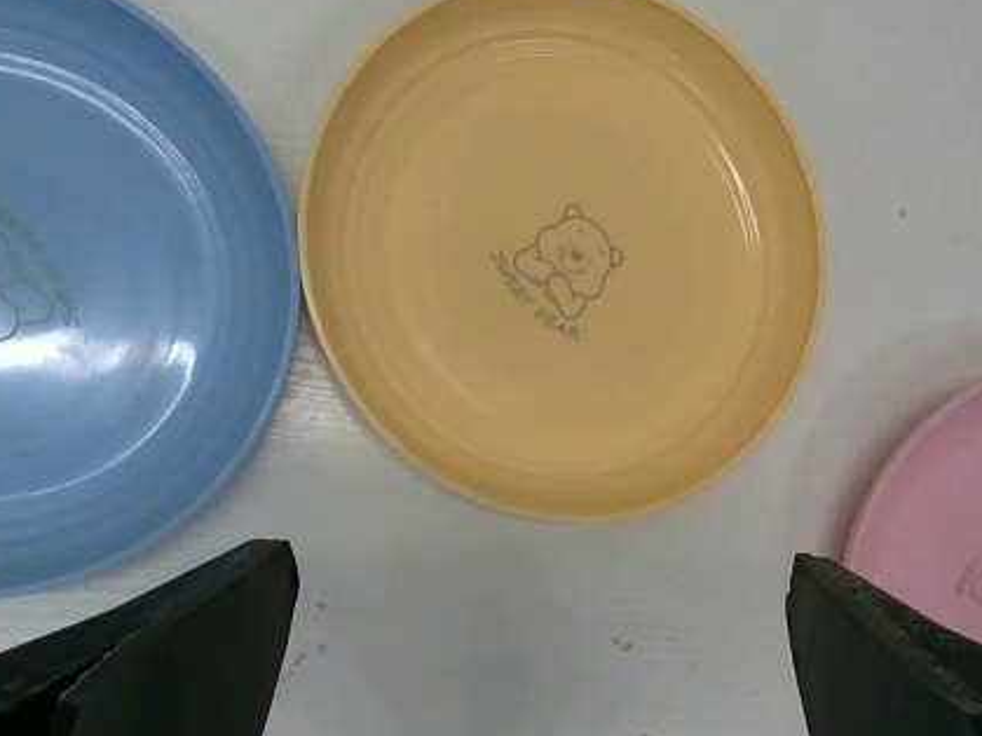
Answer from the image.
1. In the real world, how wide is the yellow-orange plate near (563, 221)? [millimetres] Just the number.
195
2. how far between the blue plate near (59, 240) and the yellow-orange plate near (563, 221)
[millimetres] Just the number.
173
3. Out of the blue plate near (59, 240) and the yellow-orange plate near (563, 221), which is closer in?
blue plate
